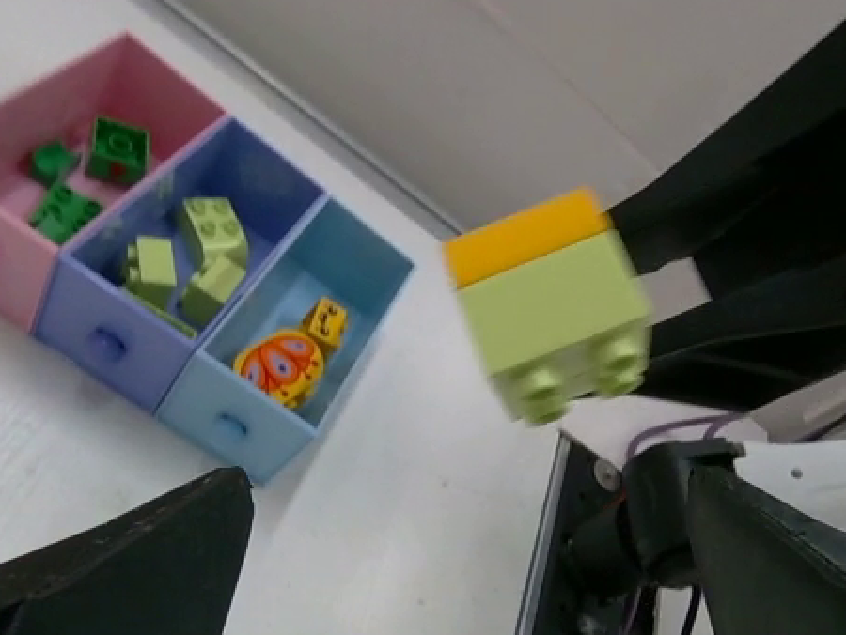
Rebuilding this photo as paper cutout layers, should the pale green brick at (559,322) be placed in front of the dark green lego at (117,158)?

yes

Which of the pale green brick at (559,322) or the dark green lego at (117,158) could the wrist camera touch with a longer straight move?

the dark green lego

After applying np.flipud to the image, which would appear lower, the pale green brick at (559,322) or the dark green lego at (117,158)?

the dark green lego

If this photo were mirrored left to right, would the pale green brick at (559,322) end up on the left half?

yes

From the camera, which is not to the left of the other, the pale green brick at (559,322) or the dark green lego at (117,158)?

the pale green brick

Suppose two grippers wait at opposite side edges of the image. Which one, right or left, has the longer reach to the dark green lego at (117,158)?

right

